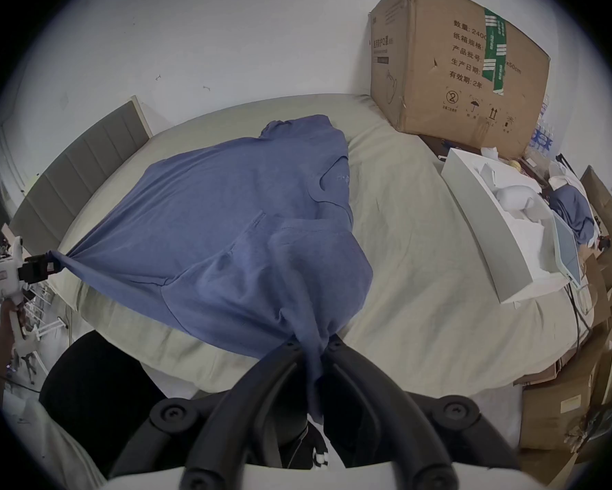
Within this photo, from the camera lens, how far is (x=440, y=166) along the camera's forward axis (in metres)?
0.339

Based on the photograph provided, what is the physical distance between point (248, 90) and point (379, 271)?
3.866 ft

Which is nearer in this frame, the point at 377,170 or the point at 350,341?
the point at 350,341

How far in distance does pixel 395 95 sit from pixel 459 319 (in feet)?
2.007

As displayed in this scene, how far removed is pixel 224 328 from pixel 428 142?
596 mm

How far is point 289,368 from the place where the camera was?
0.072m

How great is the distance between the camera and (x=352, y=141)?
1.339 ft

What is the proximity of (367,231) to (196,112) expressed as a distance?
133.4 cm

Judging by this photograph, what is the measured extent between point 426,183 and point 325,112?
0.470 m

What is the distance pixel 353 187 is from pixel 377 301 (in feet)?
0.619

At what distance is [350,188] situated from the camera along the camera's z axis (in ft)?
0.995

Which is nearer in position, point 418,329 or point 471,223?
point 418,329

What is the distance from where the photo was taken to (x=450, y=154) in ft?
0.896

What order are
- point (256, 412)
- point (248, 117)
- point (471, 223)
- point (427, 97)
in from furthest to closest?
point (248, 117), point (427, 97), point (471, 223), point (256, 412)

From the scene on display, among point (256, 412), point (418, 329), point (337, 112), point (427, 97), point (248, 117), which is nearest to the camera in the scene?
point (256, 412)

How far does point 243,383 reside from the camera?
59mm

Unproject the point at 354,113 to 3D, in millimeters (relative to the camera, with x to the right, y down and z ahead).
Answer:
(164, -457, 566)

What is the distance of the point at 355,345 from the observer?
0.546ft

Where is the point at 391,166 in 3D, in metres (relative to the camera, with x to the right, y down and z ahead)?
(0.166, -0.156, 0.339)

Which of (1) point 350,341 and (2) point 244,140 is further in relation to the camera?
(2) point 244,140

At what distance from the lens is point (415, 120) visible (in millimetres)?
422

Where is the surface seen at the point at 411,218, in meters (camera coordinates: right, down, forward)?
(0.153, -0.040, 0.255)

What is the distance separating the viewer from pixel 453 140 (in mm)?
429
